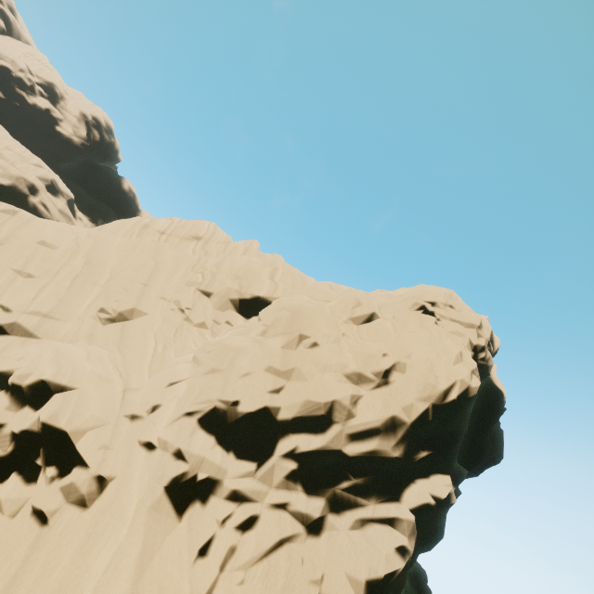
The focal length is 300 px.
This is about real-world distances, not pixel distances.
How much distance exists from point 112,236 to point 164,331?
1189 cm

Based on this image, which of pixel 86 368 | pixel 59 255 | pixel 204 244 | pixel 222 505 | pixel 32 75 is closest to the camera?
pixel 222 505

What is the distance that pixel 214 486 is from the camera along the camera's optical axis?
1031cm

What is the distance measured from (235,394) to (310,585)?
6344 millimetres

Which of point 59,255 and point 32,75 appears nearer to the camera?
point 59,255

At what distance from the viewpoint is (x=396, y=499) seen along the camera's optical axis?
1115cm

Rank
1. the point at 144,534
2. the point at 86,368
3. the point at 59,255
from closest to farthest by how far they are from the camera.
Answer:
the point at 144,534 < the point at 86,368 < the point at 59,255

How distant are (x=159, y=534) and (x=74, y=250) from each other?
17.5 metres

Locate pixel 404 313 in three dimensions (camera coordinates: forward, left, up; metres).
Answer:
(15.68, -5.66, -0.86)

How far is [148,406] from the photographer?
11070 millimetres

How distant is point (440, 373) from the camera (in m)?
12.2

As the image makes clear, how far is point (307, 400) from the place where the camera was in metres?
11.1

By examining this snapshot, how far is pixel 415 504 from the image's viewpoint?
10.9 metres

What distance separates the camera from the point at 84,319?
15508 millimetres

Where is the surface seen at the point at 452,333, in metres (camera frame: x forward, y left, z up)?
(15.52, -8.13, -1.92)

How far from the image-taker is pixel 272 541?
9.80 m

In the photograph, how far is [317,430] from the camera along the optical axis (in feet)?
36.4

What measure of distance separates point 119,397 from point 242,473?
18.1ft

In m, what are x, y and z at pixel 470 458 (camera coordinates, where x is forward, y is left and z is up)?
(16.81, -9.80, -9.12)

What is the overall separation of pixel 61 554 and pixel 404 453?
11.1 m

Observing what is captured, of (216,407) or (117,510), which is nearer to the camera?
(117,510)

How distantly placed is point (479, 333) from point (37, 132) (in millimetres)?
88131

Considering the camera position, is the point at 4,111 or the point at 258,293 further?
the point at 4,111
